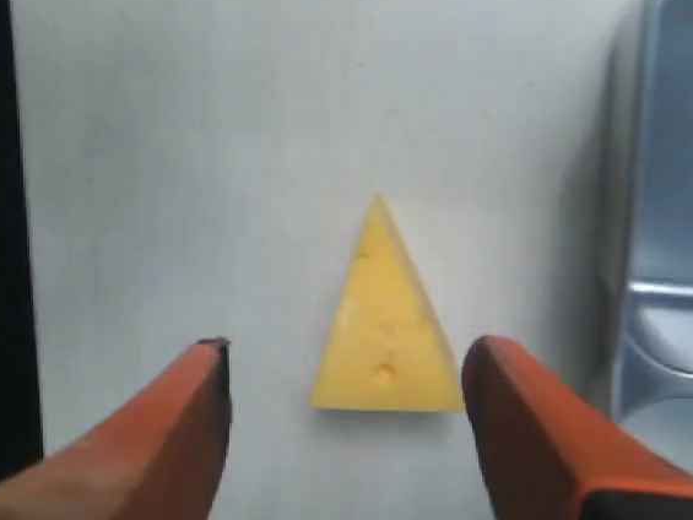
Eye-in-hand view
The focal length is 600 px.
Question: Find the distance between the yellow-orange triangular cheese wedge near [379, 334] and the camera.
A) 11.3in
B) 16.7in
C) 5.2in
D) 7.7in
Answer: D

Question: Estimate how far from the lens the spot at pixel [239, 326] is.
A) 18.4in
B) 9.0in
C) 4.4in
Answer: B

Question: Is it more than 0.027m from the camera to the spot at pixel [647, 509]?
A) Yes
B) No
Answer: A

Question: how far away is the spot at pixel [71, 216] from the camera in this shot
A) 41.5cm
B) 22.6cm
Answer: B

